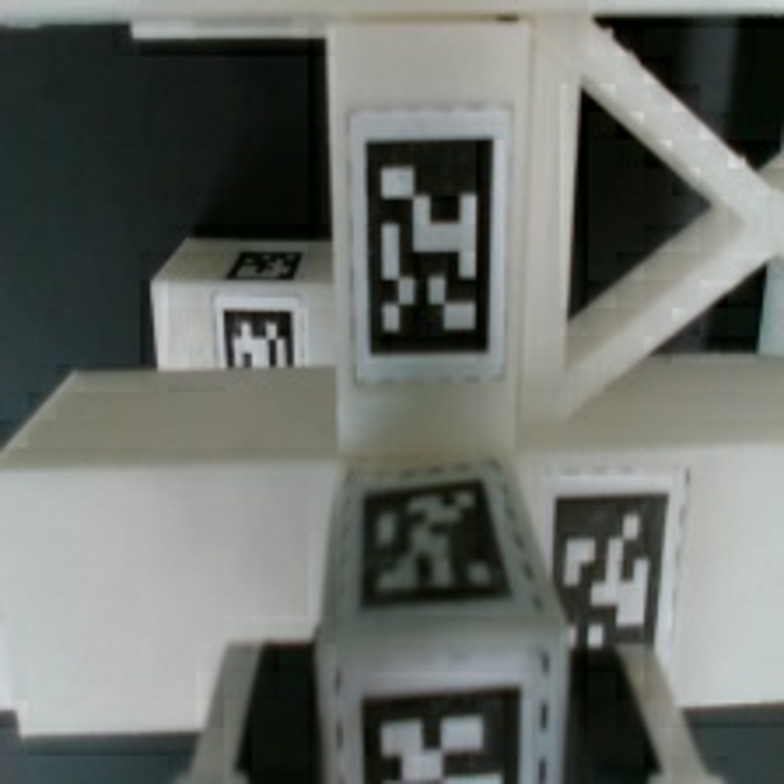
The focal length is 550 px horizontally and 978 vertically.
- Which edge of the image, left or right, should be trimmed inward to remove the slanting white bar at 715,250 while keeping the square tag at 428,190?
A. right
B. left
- A. right
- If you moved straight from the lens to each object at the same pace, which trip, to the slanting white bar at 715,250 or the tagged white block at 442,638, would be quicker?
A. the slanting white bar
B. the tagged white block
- B. the tagged white block
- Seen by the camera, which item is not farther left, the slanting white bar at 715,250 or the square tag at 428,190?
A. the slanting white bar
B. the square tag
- A. the slanting white bar
